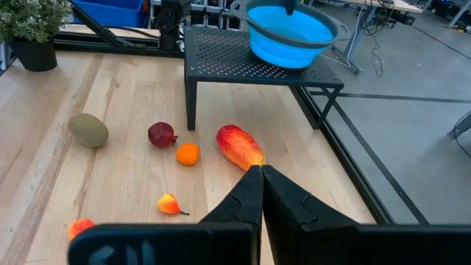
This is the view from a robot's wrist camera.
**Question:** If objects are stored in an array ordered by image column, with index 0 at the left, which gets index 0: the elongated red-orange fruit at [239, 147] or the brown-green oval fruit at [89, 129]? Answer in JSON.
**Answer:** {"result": "the brown-green oval fruit"}

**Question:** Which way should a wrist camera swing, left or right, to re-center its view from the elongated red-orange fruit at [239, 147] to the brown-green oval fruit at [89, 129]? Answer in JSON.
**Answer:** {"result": "left"}

